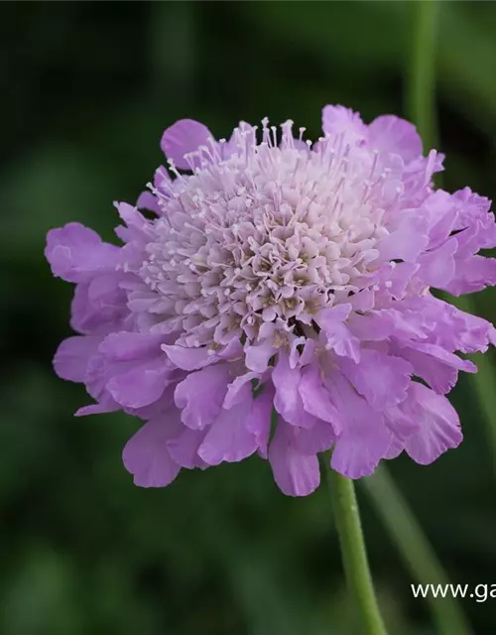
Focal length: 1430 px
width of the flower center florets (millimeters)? 30 mm
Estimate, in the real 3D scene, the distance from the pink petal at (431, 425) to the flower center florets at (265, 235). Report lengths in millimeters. 27 mm
